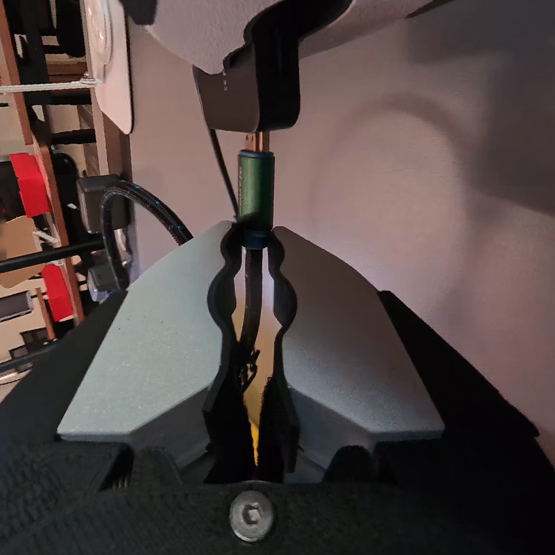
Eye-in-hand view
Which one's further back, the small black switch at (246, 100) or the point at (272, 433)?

the point at (272, 433)

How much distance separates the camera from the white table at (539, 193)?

approx. 12.7 centimeters

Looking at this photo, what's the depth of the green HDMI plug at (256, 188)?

approx. 12.1 centimeters

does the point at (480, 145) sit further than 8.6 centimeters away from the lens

yes

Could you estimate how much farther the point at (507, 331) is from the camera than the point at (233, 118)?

approx. 3.1 centimeters

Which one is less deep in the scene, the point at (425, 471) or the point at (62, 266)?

the point at (425, 471)

